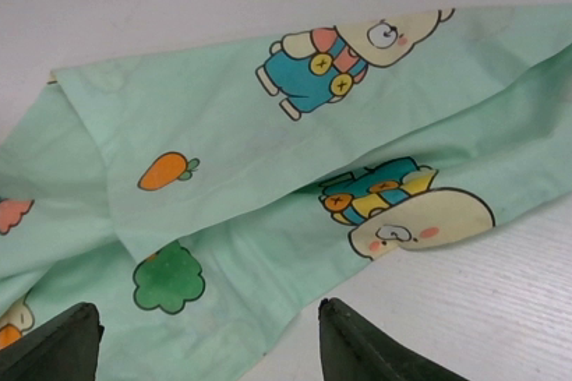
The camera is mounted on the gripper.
The forward distance from the fingertips along the gripper's axis to the cloth seen at <161, 191> is 0.149 m.
To be in line with the cloth seen at <161, 191>, the fingertips should slide 0.033 m to the left.
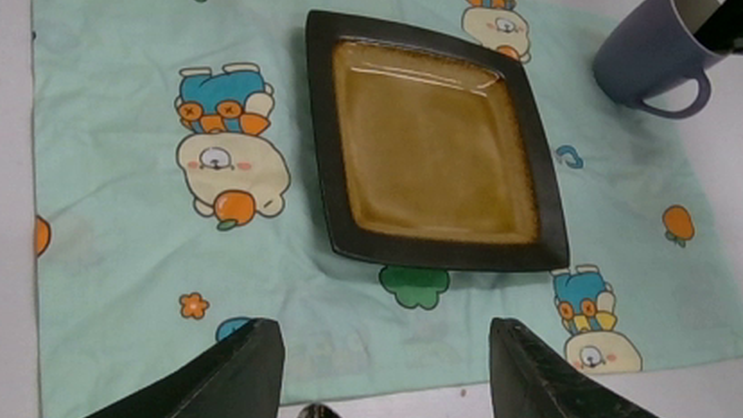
The forward distance from the fingertips along the gripper's axis to the placemat seen at <171, 74> is 0.293 m.
To be in line with the plate seen at <433, 155>, the fingertips should slide 0.025 m to the right.
